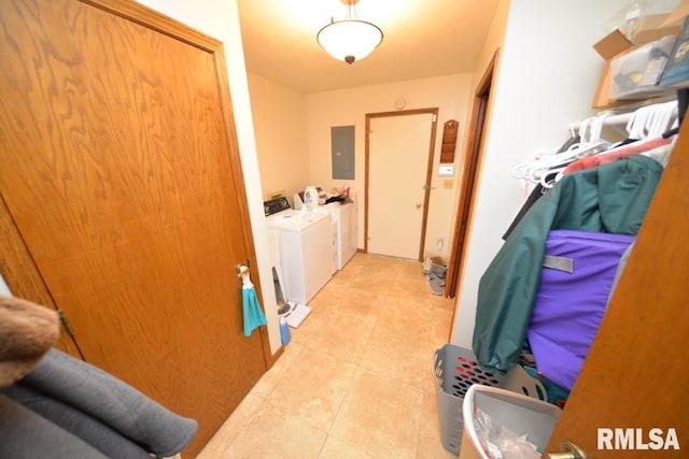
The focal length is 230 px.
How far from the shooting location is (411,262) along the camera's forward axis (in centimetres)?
316

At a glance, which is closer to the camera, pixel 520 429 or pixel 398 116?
pixel 520 429

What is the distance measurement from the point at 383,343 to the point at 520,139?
1.65 metres

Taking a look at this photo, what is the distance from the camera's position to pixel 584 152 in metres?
0.85

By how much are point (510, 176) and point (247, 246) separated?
4.81 ft

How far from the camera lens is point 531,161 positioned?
3.51 ft

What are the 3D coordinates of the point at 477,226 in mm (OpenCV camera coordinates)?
(766, -19, 1309)

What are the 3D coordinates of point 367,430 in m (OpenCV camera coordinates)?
(0.13, 1.13, 1.28)

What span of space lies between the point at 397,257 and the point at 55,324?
10.5ft

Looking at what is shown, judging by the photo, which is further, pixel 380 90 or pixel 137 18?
pixel 380 90

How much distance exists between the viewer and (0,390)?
320 millimetres

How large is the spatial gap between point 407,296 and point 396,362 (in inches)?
34.1

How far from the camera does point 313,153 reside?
3.29m

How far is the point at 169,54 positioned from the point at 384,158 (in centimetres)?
239

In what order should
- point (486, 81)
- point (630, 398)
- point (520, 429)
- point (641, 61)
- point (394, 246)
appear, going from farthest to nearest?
point (394, 246) > point (486, 81) > point (520, 429) > point (641, 61) > point (630, 398)

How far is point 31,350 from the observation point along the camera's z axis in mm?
277

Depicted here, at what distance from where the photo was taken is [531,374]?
3.56ft

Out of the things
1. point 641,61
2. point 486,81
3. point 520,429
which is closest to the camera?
point 641,61

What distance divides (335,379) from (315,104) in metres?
3.13

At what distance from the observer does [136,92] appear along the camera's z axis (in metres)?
0.78

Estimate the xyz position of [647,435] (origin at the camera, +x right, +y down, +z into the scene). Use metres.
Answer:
(0.47, 0.32, 0.35)

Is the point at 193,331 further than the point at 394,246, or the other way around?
the point at 394,246

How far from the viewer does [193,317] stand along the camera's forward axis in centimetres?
106
